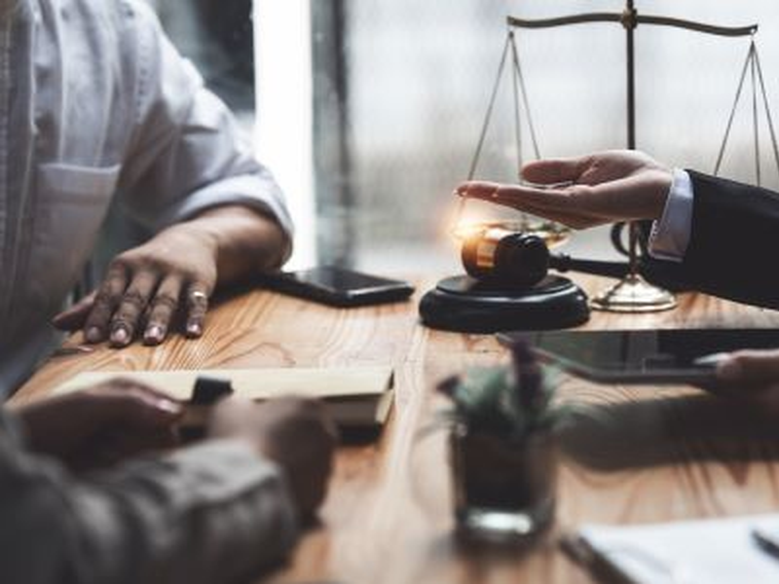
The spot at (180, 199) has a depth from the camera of 1.895 metres.
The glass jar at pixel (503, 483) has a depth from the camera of 1.081 metres.
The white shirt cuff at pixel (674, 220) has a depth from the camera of 1.494 metres.
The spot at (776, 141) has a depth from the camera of 2.139 metres.
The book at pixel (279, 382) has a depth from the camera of 1.315 metres.
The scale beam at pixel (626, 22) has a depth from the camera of 1.721 metres.
